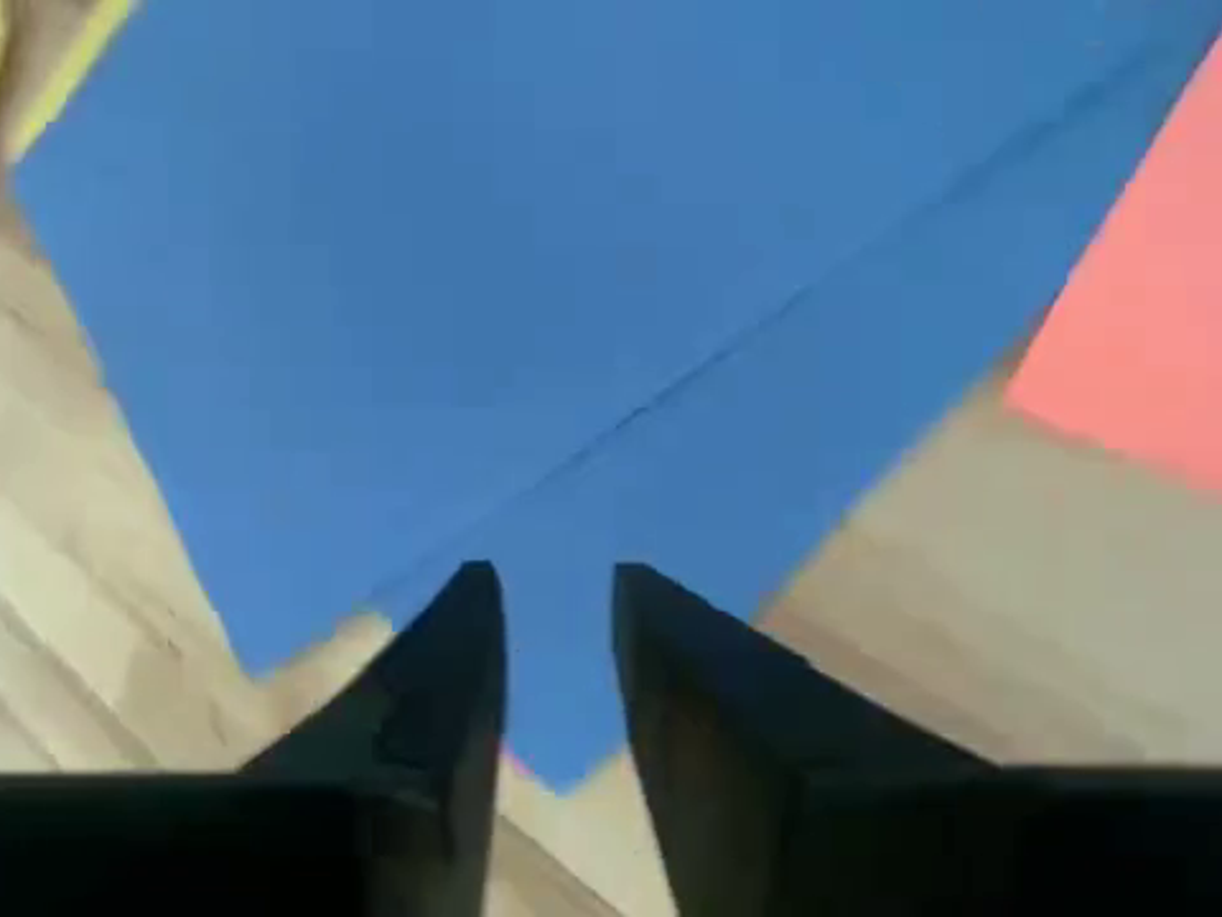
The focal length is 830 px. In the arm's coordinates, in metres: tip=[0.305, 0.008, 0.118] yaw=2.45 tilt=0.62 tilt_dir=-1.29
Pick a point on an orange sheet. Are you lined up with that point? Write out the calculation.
Orange sheet: pixel (1164, 370)
Where the gripper would land if lowered straight down: (774, 521)
Offset right in the picture: about 0.080 m
Offset up in the picture: about 0.036 m
Picture right, in the arm's axes = (cos(yaw), sin(yaw)) = (cos(2.45), sin(2.45)) = (-0.770, 0.638)
Picture up, in the arm's axes = (-sin(yaw), cos(yaw)) = (-0.638, -0.770)
Move = offset right * picture right + offset up * picture up = 0.080 * (-0.770, 0.638) + 0.036 * (-0.638, -0.770) = (-0.085, 0.023) m
Goal = tip + move = (0.305, 0.008) + (-0.085, 0.023) = (0.220, 0.031) m
Distance to move = sqrt((-0.085)^2 + 0.023^2) = 0.088 m
Lined up (within 0.02 m)? 0.088 >= 0.02, so no
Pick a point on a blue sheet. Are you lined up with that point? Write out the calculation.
Blue sheet: pixel (428, 225)
Where the gripper would land if lowered straight down: (774, 521)
Offset right in the picture: about -0.104 m
Offset up in the picture: about 0.088 m
Picture right, in the arm's axes = (cos(yaw), sin(yaw)) = (cos(2.45), sin(2.45)) = (-0.770, 0.638)
Picture up, in the arm's axes = (-sin(yaw), cos(yaw)) = (-0.638, -0.770)
Move = offset right * picture right + offset up * picture up = -0.104 * (-0.770, 0.638) + 0.088 * (-0.638, -0.770) = (0.024, -0.134) m
Goal = tip + move = (0.305, 0.008) + (0.024, -0.134) = (0.329, -0.126) m
Distance to move = sqrt(0.024^2 + (-0.134)^2) = 0.136 m
Lined up (within 0.02 m)? 0.136 >= 0.02, so no
